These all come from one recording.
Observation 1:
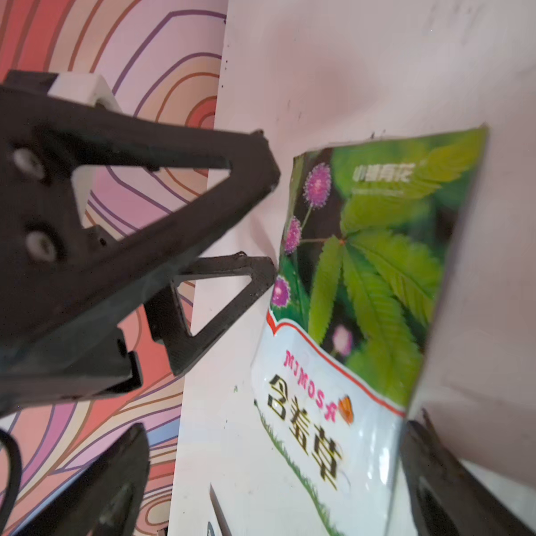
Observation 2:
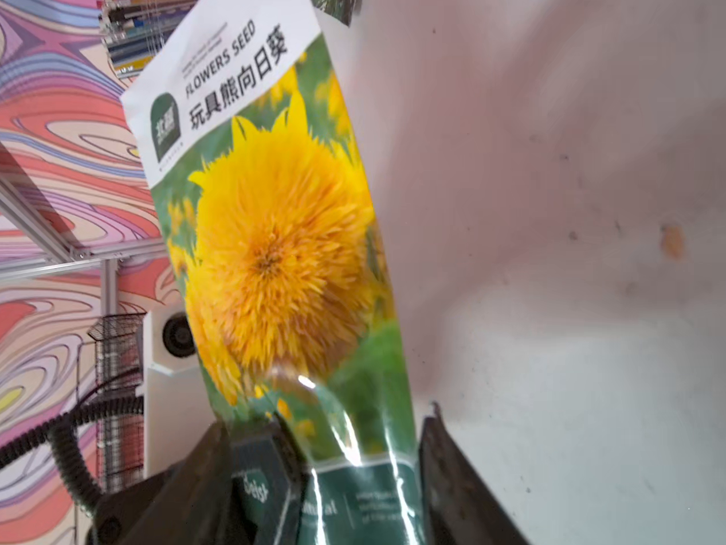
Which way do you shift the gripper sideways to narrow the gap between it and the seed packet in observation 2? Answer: left
